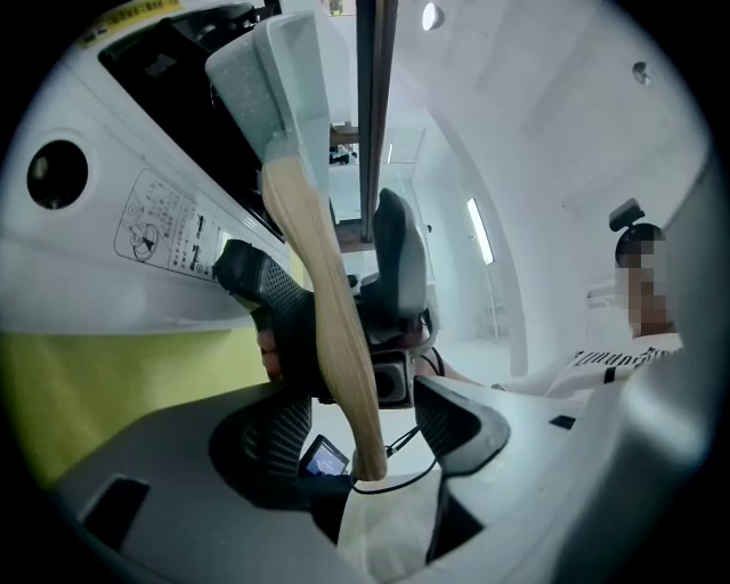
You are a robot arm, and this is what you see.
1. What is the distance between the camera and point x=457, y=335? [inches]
That's 126.3 inches.
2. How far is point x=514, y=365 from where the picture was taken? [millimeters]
It's 1240 millimeters away.
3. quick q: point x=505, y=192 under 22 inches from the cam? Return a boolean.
False
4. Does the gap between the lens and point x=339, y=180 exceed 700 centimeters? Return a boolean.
False
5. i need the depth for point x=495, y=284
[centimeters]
Close to 248.9 centimeters.
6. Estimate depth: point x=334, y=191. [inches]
Estimated at 144.0 inches.
